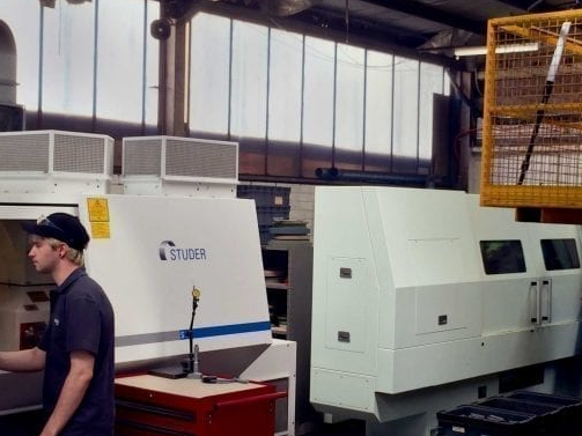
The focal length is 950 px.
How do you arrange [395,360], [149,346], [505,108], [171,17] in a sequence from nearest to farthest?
[505,108] → [149,346] → [395,360] → [171,17]

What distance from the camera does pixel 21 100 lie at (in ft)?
29.1

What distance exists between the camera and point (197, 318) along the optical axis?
480 cm

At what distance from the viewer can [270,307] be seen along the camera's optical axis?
7.27 metres

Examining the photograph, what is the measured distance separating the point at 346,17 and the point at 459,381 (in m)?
6.23

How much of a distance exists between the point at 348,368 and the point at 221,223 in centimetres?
175

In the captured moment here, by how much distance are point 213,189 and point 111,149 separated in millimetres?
635

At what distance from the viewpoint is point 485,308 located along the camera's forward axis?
6.84 metres

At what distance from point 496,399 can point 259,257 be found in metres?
2.27

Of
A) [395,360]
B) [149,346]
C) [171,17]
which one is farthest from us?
[171,17]

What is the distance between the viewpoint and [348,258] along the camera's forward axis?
248 inches

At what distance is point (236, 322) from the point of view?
4997 millimetres

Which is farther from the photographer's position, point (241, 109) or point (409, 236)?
point (241, 109)

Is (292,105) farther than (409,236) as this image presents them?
Yes

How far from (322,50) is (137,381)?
330 inches

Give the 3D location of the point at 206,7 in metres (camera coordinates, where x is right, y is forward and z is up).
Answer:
(-0.88, 9.88, 2.19)

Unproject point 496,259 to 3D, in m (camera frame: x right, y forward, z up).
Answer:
(1.56, 7.12, -0.32)

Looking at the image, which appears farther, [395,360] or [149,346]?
[395,360]

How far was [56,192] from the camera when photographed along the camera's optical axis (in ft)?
14.5

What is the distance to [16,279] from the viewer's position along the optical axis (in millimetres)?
4588

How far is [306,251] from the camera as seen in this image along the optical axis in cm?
666

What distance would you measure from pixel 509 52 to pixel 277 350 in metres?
2.32

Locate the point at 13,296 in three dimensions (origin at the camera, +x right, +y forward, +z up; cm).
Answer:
(-129, 452, -36)
